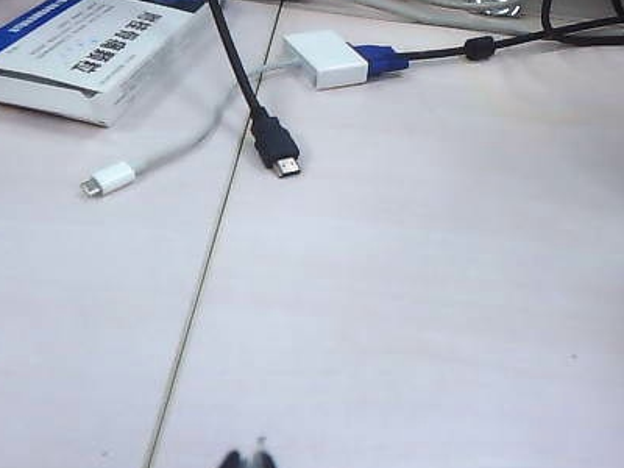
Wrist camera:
How far do you reckon the spot at pixel 17,214 is from the spot at pixel 515,8? Measure in meters. Answer: About 0.455 m.
distance the spot at pixel 542,314 and the spot at pixel 102,451
Measure in meters. Answer: approx 0.192 m
What's the camera's distance to the spot at pixel 515,8? Measure in meters. Answer: The camera is 0.606 m from the spot at pixel 515,8.
Quick one: depth of the spot at pixel 471,234? Measure in meters. Answer: 0.360 m, roughly.
If you measured straight from the spot at pixel 542,86 to the spot at pixel 471,234 with a ruler, what would you get? Measure in meters. Answer: It's about 0.200 m.
